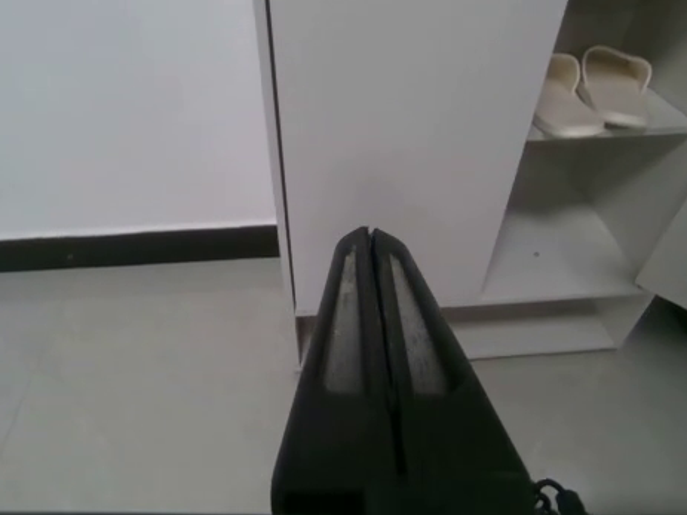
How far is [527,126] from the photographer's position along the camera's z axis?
52.2 centimetres

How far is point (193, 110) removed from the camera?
75.9 cm

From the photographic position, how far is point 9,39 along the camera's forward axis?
0.664 metres

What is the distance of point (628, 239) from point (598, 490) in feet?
1.248

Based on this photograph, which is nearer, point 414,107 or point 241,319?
point 414,107

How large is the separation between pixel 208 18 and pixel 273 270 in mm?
441

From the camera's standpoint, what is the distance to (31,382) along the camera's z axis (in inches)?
29.53

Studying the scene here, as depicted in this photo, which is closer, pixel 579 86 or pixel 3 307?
pixel 579 86

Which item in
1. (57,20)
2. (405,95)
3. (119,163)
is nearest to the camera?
(405,95)

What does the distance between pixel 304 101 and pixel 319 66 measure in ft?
0.121

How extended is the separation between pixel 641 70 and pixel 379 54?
0.442 metres

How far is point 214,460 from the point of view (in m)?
0.679

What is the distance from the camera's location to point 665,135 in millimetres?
672

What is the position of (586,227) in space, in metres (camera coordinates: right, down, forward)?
(0.410, -0.050, 0.826)

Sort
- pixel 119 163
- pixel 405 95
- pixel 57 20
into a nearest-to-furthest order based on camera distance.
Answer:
pixel 405 95, pixel 57 20, pixel 119 163

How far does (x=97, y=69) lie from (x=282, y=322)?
49.2cm

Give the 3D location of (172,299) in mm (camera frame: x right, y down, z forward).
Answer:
(-315, 77, 873)

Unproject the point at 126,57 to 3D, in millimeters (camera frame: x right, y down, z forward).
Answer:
(-319, -293, 697)

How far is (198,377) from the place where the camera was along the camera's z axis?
30.35 inches

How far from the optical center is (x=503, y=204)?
0.587 m

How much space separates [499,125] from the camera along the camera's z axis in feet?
1.695

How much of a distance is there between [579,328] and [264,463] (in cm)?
58.6

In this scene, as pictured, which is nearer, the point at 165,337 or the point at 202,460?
the point at 202,460
